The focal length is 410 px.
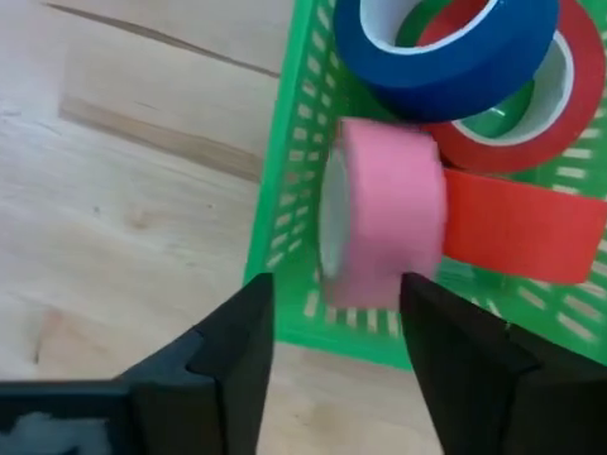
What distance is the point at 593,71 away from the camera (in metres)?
0.12

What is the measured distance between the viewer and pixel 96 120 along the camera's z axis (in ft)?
0.59

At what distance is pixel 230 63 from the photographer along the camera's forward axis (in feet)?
0.55

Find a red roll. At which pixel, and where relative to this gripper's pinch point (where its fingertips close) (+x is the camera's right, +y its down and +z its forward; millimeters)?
(525, 228), offset (47, -18, -1)

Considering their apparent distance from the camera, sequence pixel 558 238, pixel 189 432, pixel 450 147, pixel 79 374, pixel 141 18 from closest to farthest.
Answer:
pixel 189 432
pixel 558 238
pixel 450 147
pixel 141 18
pixel 79 374

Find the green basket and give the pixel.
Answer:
(286, 228)

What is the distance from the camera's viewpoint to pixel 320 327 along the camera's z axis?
123mm

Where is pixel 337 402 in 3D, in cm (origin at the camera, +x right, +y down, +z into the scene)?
(1.6, 8.1, 19.0)

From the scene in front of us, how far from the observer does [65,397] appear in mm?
34

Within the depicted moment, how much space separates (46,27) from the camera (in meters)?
0.17

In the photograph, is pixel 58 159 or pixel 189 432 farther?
pixel 58 159

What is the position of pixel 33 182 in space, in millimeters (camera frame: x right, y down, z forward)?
(-123, -20, 188)

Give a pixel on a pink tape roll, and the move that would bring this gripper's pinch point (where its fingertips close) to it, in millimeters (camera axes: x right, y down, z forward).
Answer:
(380, 228), offset (9, -18, 2)

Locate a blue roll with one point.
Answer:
(445, 43)

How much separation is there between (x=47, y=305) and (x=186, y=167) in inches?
3.89

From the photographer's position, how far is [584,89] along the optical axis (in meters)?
0.12

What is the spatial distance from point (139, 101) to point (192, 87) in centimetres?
2.4

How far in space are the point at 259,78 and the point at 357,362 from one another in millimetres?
129

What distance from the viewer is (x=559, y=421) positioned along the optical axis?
0.164 feet

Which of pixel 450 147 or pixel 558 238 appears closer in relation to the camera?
pixel 558 238

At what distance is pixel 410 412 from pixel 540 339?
0.14 metres
